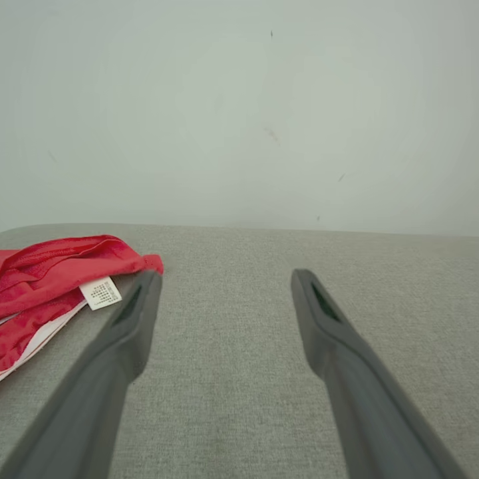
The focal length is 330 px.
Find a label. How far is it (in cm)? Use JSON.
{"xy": [100, 293], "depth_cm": 27.8}
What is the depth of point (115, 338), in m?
0.078
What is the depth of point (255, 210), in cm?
71.0
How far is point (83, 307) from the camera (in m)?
0.283
